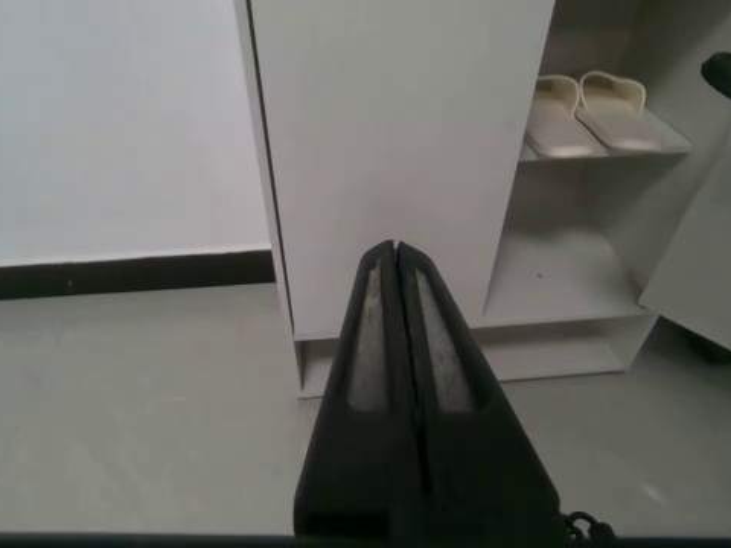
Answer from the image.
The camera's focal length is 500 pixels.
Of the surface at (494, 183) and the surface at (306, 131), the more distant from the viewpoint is the surface at (494, 183).
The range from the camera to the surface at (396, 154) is 0.454 metres.
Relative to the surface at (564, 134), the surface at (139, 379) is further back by 0.174 metres.
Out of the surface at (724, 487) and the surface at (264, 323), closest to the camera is the surface at (724, 487).
